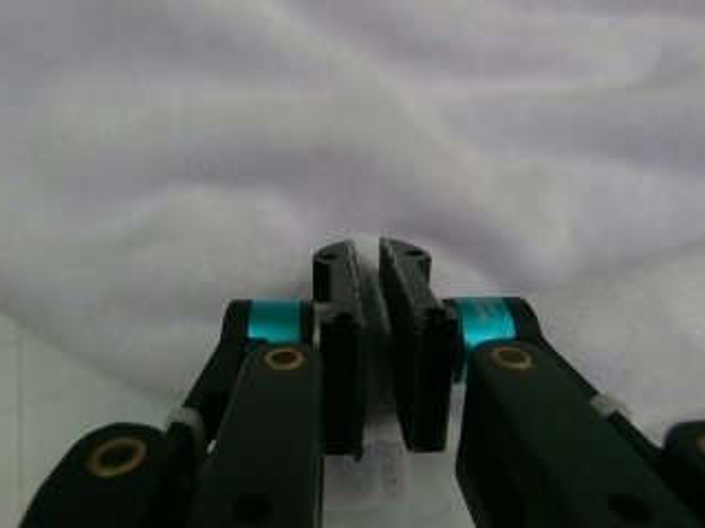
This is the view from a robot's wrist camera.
* **point 223,278 z distance from camera:** 11.4 centimeters
* **camera depth of point 265,60:** 15.1 centimeters
* **sensor-to-point 203,238 distance:** 11.9 centimeters
* **point 126,258 depth value:** 11.2 centimeters
* **point 648,212 compared to point 463,29, nearer:** point 648,212
